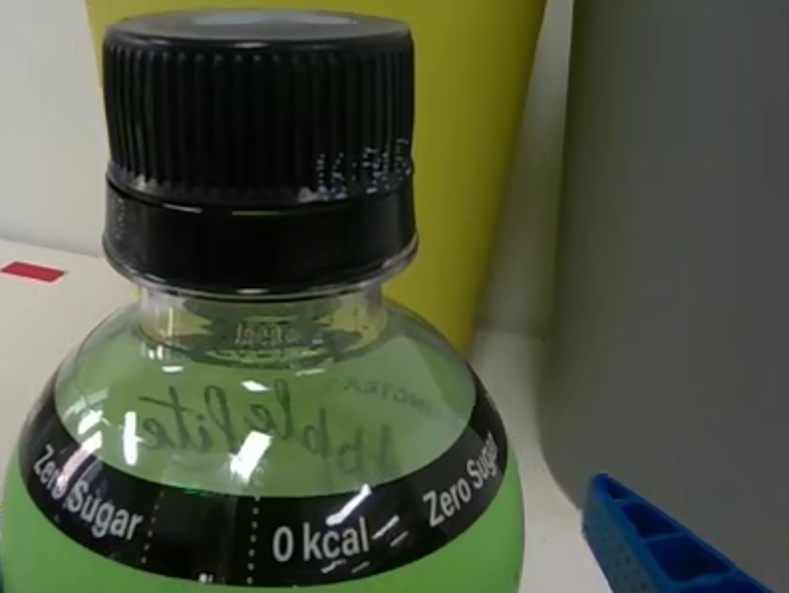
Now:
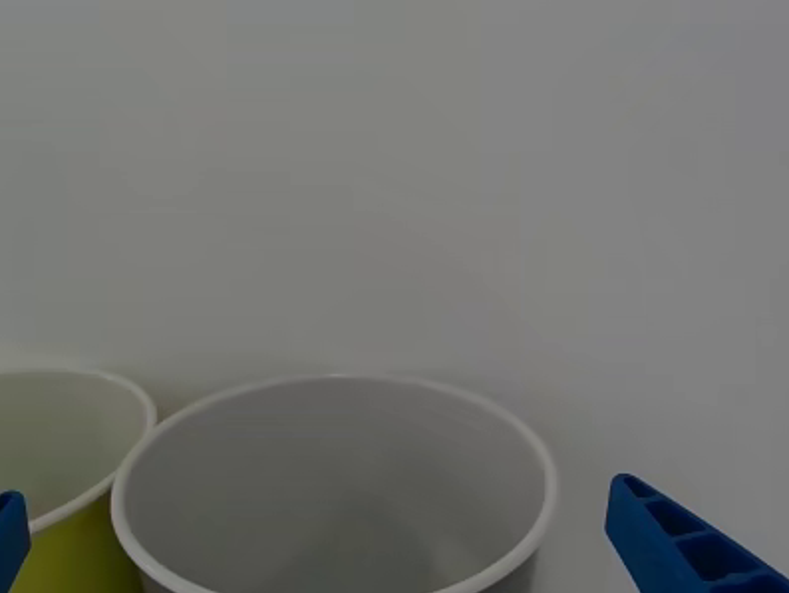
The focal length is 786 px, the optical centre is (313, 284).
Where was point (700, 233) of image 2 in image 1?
out of view
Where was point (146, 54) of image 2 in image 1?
out of view
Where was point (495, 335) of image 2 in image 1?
out of view
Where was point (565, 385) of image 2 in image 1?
out of view
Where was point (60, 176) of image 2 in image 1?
out of view
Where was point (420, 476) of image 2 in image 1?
out of view
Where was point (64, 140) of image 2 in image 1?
out of view
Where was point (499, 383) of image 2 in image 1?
out of view
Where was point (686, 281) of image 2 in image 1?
out of view
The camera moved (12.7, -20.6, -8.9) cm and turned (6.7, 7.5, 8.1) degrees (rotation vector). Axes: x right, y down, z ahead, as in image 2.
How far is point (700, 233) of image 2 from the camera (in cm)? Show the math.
In image 1: out of view, so can't triangulate
Depth ≈ 40.9 cm
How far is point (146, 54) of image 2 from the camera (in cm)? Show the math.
In image 1: out of view, so can't triangulate
Depth ≈ 43.6 cm
